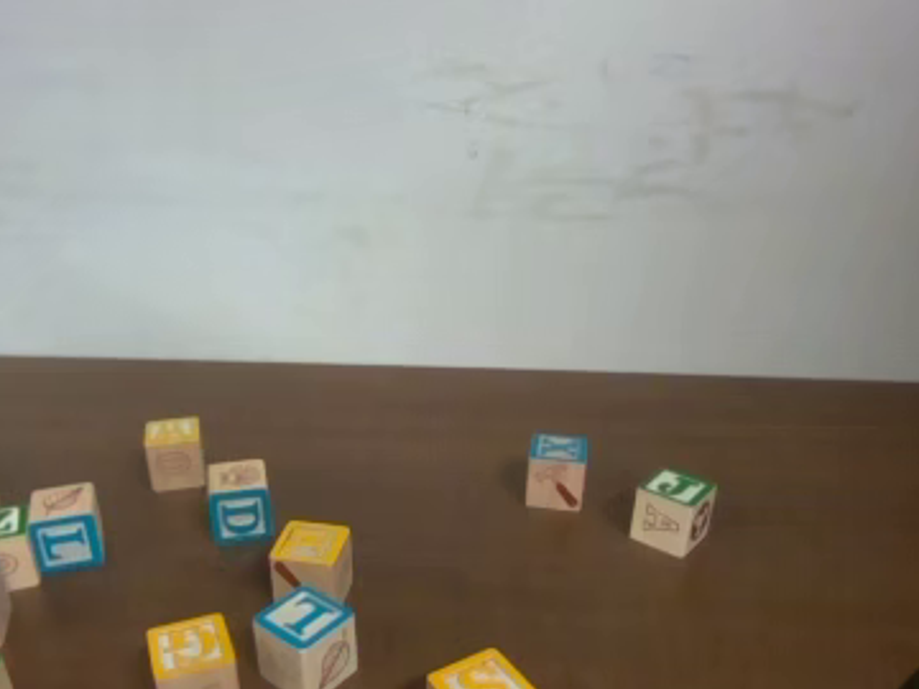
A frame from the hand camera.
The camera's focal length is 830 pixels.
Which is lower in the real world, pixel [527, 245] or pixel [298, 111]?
pixel [527, 245]
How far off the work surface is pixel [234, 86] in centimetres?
20.1
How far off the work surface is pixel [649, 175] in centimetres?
14.6
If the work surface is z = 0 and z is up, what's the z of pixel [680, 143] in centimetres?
16.7
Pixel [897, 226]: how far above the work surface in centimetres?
11.4
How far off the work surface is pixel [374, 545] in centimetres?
0.0
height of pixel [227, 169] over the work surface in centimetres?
14.7
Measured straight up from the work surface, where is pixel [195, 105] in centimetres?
18.9
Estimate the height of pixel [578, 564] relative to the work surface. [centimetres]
0.0
